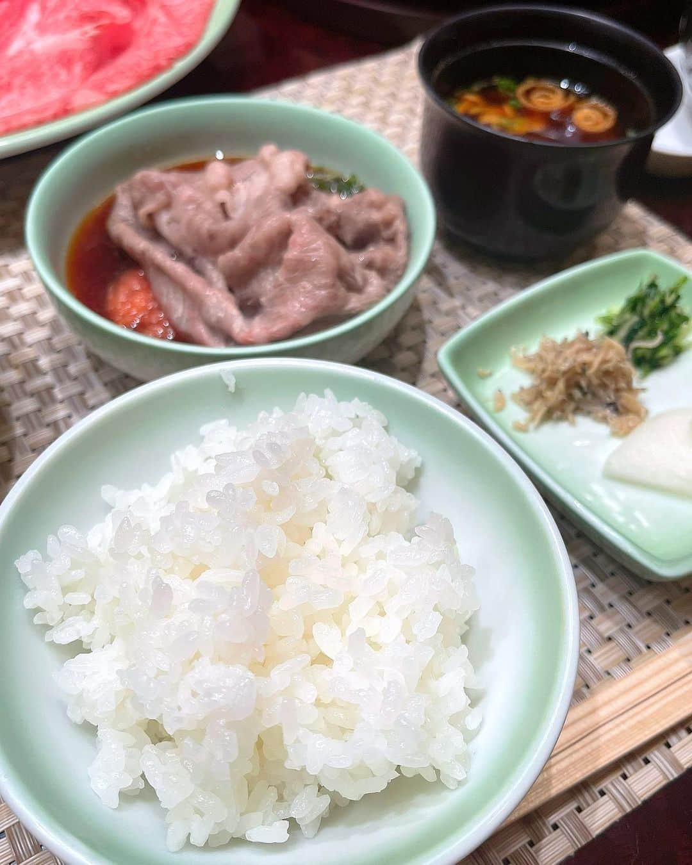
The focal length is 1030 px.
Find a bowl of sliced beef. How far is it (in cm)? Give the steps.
Location: (230, 235)
Endpoints: (29, 239), (434, 229)
Apparent size = sqrt((434 - 29)^2 + (239 - 229)^2) = 405 px
Physical size: about 12.4 cm
Distance from the camera = focal length * physical size / apparent size = 1030 * 12.4 / 405 = 31.5 cm
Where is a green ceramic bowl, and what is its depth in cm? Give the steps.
Location: (202, 142)
Endpoints: (26, 222), (430, 207)
Apparent size = sqrt((430 - 26)^2 + (222 - 207)^2) = 404 px
Physical size: about 12.9 cm
Distance from the camera = focal length * physical size / apparent size = 1030 * 12.9 / 404 = 32.9 cm
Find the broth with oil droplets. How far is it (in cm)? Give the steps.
Location: (545, 94)
Endpoints: (436, 77), (650, 111)
Apparent size = sqrt((650 - 436)^2 + (111 - 77)^2) = 217 px
Physical size: about 7.6 cm
Distance from the camera = focal length * physical size / apparent size = 1030 * 7.6 / 217 = 36.1 cm
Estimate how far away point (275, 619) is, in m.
0.224
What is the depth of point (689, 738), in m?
0.251
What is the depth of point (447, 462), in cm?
25.7
